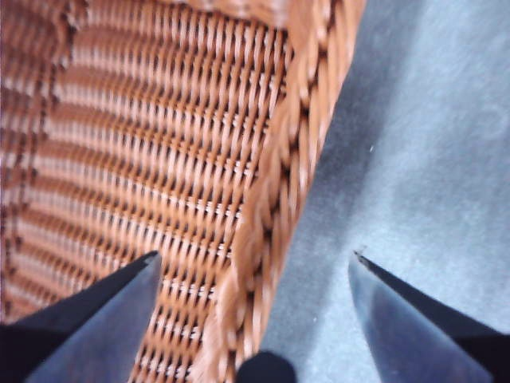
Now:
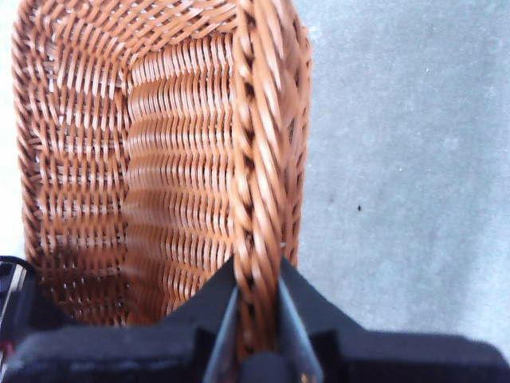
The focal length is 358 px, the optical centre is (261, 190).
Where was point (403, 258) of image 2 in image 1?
out of view
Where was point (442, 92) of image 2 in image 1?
[393, 194]
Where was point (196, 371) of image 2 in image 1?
on the gripper
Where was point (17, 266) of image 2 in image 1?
out of view
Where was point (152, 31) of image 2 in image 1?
out of view
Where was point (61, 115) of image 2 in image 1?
out of view
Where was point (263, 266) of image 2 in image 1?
moved
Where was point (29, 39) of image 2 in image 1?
out of view
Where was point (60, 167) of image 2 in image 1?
out of view
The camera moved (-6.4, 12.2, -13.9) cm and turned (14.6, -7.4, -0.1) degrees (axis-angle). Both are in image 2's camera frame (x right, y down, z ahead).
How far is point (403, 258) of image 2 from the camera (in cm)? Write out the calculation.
Match in image 1: out of view, so can't triangulate
Depth ≈ 27.9 cm
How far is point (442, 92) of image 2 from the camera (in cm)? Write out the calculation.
Match in image 1: (393, 194)
Lens distortion: small
Without the rotation = (393, 194) rotated by (-14.6, 7.4, 0.1) degrees = (455, 291)
Parallax in y = 291 - 92 = 199 px
Pixels from centre = 291 - 190 = 101 px
Depth = (focal length · move down - pixels from centre · move ahead) / parallax = (358 · 12.2 - 101 · (-13.9)) / 199 = (4367.6 - (-1403.9)) / 199 = 5771.5 / 199 = 29.0 cm
